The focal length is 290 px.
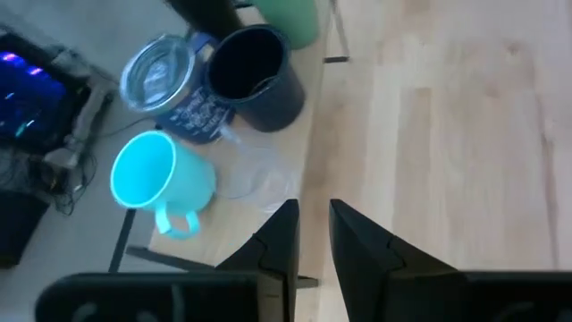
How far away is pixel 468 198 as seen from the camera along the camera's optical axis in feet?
1.327

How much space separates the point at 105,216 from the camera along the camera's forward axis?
1.717 m

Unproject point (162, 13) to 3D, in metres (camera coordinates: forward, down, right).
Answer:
(2.168, -1.134, -0.953)

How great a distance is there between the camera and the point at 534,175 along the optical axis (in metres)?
0.388

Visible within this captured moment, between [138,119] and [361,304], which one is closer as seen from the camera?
[361,304]

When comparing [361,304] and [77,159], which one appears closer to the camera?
[361,304]

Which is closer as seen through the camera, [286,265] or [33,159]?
[286,265]

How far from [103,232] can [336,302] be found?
1724mm

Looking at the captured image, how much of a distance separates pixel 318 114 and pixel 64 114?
1.982 metres

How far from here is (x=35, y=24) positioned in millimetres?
2773

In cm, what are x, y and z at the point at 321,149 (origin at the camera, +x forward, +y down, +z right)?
(50.6, -2.5, 5.8)

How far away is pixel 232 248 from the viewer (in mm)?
339

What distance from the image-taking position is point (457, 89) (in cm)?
46.0

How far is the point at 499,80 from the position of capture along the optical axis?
17.46 inches

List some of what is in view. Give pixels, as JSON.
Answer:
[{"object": "small clear glass", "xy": [255, 175]}]

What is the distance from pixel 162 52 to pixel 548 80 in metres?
0.538

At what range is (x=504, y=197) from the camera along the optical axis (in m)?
0.391

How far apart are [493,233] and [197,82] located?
16.64 inches
